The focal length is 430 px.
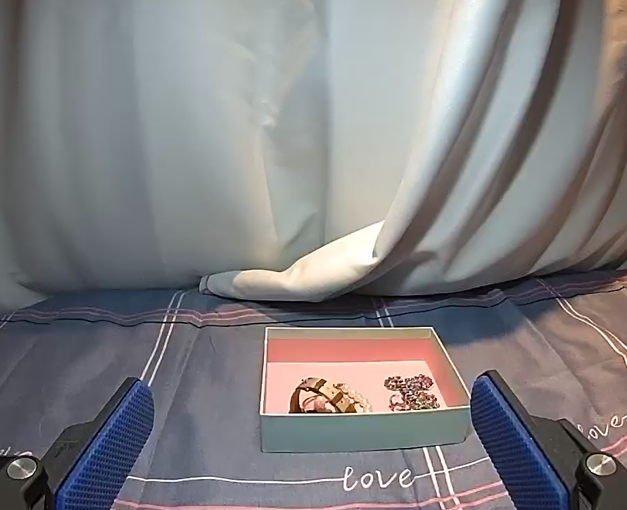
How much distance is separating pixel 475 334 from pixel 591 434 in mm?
221

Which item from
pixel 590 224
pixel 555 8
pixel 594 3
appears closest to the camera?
pixel 555 8

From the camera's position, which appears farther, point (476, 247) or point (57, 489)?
point (476, 247)

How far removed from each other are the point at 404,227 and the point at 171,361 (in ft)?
1.058

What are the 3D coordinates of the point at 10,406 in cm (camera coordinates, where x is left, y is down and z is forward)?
(35.1, 17.6, 38.9)

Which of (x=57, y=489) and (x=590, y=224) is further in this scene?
(x=590, y=224)

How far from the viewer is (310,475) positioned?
1.093ft

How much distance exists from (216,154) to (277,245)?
17.5 cm

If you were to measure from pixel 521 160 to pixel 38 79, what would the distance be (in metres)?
0.615

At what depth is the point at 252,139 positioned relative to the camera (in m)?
0.550

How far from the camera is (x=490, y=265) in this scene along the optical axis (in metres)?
0.564

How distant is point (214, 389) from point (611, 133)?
2.072 feet

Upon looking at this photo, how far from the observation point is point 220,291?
25.58 inches

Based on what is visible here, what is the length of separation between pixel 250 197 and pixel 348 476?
0.385m

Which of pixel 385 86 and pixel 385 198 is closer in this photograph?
pixel 385 86

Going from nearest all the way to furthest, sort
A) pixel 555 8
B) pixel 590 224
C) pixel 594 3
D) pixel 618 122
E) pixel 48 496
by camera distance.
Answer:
pixel 48 496, pixel 555 8, pixel 594 3, pixel 618 122, pixel 590 224

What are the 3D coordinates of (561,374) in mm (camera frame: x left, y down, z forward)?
(-294, 141, 438)

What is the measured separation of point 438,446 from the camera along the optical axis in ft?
1.222

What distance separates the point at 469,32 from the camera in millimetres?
362

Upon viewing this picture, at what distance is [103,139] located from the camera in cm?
47.4

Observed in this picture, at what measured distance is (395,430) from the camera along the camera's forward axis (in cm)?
36.0

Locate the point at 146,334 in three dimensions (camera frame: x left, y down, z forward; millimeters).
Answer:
(230, 109, 557)

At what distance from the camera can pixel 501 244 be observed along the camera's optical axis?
21.66 inches
